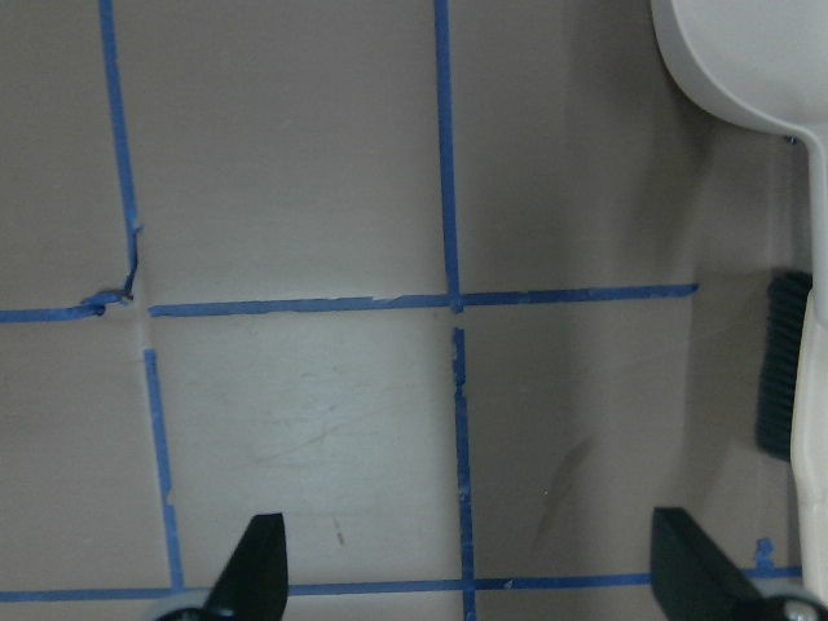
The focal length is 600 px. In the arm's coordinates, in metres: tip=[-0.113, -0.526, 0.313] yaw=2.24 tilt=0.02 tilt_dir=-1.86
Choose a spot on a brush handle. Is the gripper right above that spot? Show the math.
Brush handle: at (804, 453)
Going straight down, the gripper lands at: (442, 348)
Error right in the picture ≈ 0.258 m
Error up in the picture ≈ -0.072 m
Picture right, in the arm's axes = (cos(yaw), sin(yaw)) = (cos(2.24), sin(2.24)) = (-0.620, 0.784)
Picture up, in the arm's axes = (-sin(yaw), cos(yaw)) = (-0.784, -0.620)
Move = error right * picture right + error up * picture up = 0.258 * (-0.620, 0.784) + (-0.072) * (-0.784, -0.620) = (-0.104, 0.247) m
Goal = tip + move = (-0.113, -0.526) + (-0.104, 0.247) = (-0.217, -0.279) m
Distance to move = sqrt((-0.104)^2 + 0.247^2) = 0.268 m
Lined up (within 0.02 m)? 0.268 >= 0.02, so no
